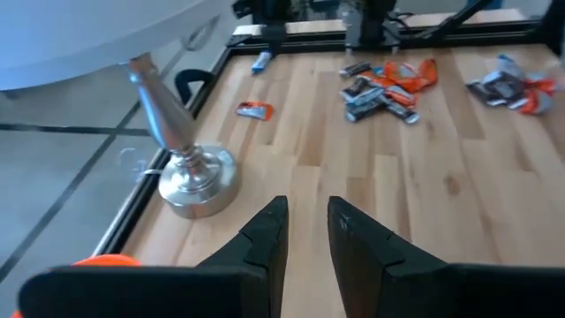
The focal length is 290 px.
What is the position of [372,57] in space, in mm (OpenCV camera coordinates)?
(208, -245, 676)

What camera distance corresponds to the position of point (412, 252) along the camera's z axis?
65 mm

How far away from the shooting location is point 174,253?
1.343ft

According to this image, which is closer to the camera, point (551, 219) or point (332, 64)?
point (551, 219)

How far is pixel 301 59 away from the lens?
2.355 ft

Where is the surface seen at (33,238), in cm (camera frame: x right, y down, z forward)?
(-140.7, 43.0, 158.4)

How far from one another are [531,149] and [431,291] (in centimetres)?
53.5

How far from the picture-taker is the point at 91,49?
0.189 meters

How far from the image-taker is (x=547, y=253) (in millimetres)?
337

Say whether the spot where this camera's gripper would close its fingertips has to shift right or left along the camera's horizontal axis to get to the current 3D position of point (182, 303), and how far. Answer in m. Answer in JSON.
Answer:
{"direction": "left", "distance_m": 0.023}

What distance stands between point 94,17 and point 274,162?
13.58 inches

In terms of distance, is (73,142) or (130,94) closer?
(73,142)

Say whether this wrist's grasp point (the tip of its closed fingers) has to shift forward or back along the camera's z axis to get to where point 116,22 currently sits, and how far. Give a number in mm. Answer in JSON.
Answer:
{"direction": "forward", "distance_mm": 80}

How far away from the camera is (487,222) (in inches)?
14.69

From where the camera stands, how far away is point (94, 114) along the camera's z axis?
2361mm

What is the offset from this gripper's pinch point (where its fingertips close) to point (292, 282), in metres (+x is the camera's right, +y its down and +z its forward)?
(0.000, 0.133, 0.249)

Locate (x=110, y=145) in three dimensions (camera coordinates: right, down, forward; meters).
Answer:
(-1.250, -0.115, 2.045)

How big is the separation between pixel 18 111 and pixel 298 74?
3.095m

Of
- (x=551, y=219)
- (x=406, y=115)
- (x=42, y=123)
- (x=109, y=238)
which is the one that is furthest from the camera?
(x=42, y=123)

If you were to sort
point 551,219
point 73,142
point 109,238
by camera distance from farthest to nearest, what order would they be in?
point 73,142
point 109,238
point 551,219

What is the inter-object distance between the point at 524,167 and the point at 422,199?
0.164 meters

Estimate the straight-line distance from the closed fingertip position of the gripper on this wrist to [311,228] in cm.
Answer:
30.6

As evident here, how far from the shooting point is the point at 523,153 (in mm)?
435

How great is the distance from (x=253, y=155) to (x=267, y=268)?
465 mm

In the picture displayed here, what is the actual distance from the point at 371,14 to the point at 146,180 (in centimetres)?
58.8

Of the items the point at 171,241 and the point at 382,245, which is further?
the point at 171,241

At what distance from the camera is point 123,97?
2.470 metres
